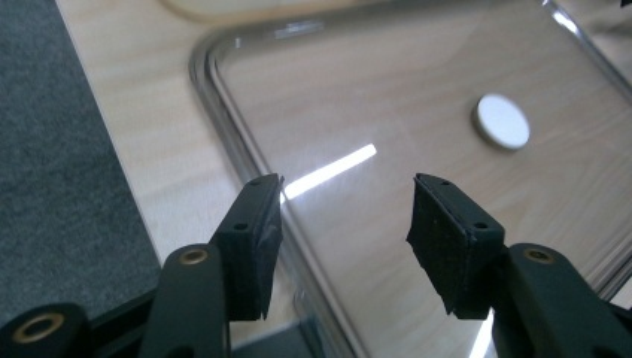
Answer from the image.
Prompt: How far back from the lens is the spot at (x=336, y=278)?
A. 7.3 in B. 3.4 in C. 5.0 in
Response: C

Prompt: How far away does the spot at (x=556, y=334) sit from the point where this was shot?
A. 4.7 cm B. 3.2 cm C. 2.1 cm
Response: A

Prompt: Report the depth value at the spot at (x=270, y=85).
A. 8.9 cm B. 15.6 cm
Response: B

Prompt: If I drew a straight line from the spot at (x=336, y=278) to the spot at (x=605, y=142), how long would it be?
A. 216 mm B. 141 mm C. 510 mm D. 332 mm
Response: A

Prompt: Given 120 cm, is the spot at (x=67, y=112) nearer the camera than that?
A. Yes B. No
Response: A

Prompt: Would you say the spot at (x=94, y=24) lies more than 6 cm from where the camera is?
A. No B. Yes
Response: B

